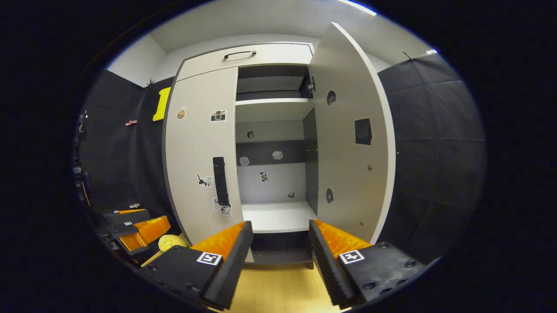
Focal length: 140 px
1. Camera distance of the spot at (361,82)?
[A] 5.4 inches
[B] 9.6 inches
[A]
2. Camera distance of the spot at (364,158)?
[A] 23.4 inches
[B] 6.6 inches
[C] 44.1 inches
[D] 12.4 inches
[B]
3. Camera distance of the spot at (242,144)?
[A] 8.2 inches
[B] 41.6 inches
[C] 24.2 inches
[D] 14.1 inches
[C]
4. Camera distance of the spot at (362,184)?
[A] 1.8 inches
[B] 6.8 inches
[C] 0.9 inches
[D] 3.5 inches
[B]
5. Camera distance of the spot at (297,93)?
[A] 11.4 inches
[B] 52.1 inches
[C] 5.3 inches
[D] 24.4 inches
[D]
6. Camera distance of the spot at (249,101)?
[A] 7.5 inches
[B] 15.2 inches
[B]
